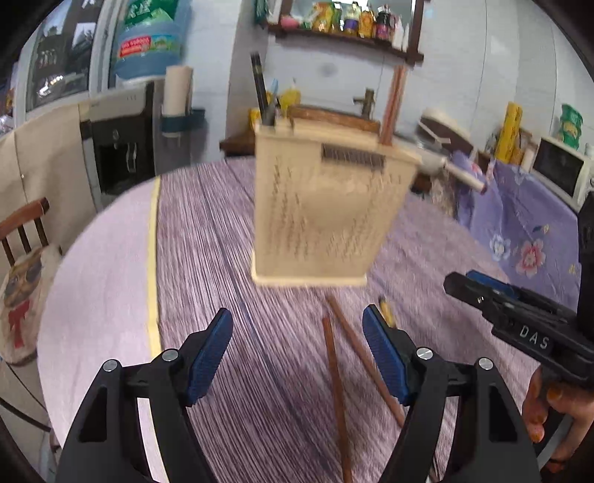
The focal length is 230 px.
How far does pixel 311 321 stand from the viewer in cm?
21.0

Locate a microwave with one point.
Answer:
(560, 175)

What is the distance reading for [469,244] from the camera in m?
0.39

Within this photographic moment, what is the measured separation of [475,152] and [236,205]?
140.5 cm

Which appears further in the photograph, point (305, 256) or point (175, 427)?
point (305, 256)

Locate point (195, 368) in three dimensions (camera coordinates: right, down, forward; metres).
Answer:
(-0.036, 0.041, 0.066)

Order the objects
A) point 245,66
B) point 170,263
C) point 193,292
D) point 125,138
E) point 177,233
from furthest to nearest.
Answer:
point 245,66
point 125,138
point 177,233
point 170,263
point 193,292

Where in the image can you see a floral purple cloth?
[520,230]

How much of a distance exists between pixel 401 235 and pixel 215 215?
12.07 inches

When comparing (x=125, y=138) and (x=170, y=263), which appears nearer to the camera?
(x=170, y=263)

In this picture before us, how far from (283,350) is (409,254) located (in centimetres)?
24.5

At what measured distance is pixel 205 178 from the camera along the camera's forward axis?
42.8 centimetres

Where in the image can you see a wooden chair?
(22, 230)

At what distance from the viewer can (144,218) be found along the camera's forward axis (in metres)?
0.29

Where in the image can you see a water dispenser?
[123, 149]

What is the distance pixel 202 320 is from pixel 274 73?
3.922ft

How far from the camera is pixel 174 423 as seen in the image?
4.1 cm

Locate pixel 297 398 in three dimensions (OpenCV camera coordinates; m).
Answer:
(0.000, 0.115, 0.149)

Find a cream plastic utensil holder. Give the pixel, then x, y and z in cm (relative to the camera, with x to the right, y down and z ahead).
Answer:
(326, 208), at (2.3, -3.4, 18.4)

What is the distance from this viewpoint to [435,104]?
2.838ft

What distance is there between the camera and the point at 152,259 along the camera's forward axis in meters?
0.23

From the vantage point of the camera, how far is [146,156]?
22.16 inches
